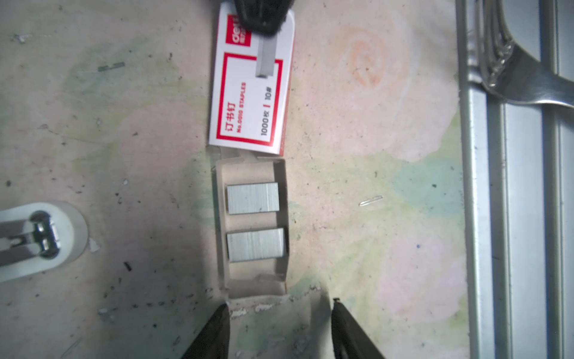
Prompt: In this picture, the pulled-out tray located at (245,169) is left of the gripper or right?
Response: left

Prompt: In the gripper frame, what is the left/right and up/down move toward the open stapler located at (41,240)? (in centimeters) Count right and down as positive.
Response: (-9.7, -3.6)

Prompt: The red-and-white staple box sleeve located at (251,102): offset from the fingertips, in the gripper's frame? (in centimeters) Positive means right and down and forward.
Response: (-1.0, -8.3, 3.0)

